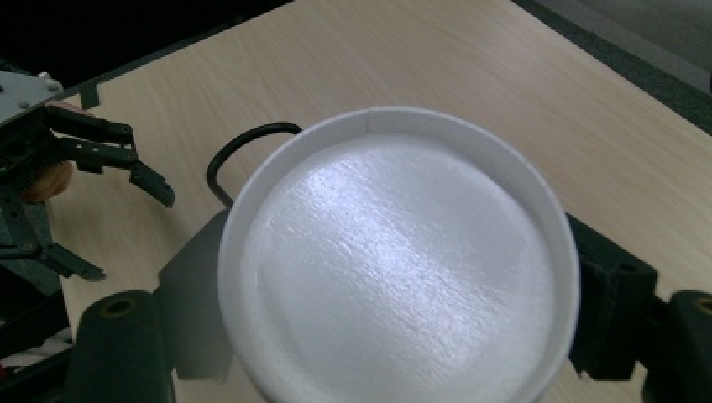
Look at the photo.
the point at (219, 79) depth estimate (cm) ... 44.0
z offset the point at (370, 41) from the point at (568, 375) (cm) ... 18.7
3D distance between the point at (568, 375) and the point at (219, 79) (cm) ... 45.8
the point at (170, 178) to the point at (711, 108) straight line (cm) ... 174.4
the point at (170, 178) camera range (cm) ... 37.4
